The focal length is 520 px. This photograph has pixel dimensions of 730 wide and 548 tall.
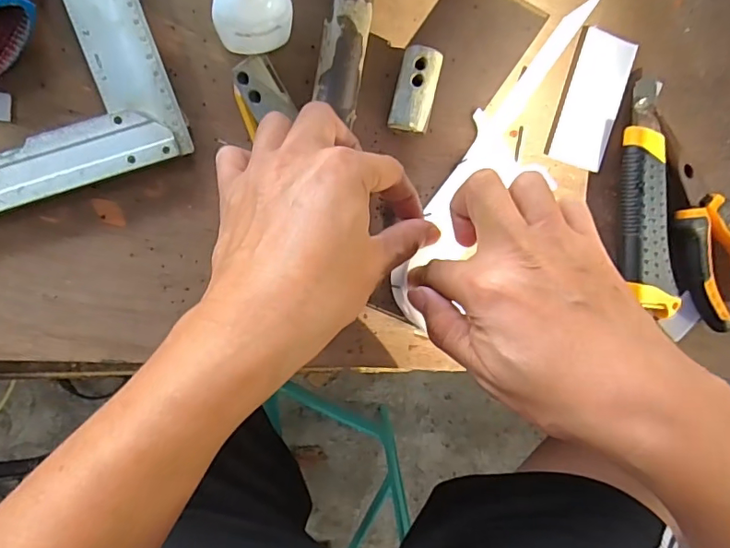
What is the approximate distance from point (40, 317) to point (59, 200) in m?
0.074

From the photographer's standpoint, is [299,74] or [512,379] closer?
[512,379]

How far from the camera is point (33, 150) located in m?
0.297

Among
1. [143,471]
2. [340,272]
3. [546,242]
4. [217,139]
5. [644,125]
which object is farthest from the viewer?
[644,125]

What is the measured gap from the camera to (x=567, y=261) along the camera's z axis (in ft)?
0.839

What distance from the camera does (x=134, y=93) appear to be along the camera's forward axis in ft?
1.001

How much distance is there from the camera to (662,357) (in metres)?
0.227

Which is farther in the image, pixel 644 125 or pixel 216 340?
pixel 644 125

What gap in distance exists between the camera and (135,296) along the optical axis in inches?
12.87

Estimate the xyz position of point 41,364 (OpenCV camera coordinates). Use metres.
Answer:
(-0.213, 0.060, 0.339)

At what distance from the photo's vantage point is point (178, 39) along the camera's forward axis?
1.039ft

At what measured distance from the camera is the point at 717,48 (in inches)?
14.63

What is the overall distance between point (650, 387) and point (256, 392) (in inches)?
6.57

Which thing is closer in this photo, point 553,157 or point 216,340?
point 216,340

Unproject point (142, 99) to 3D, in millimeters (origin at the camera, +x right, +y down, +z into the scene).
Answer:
(-132, -104, 306)

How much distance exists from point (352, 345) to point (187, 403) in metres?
0.167

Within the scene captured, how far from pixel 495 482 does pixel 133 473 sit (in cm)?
37.9

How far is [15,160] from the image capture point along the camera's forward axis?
0.297 metres

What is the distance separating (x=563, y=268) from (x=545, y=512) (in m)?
0.302

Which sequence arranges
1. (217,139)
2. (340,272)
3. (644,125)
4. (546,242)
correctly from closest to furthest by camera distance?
(340,272)
(546,242)
(217,139)
(644,125)

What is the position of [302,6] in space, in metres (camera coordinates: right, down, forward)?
(-0.040, -0.170, 0.328)

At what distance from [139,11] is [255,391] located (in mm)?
237

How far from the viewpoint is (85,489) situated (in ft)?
0.629
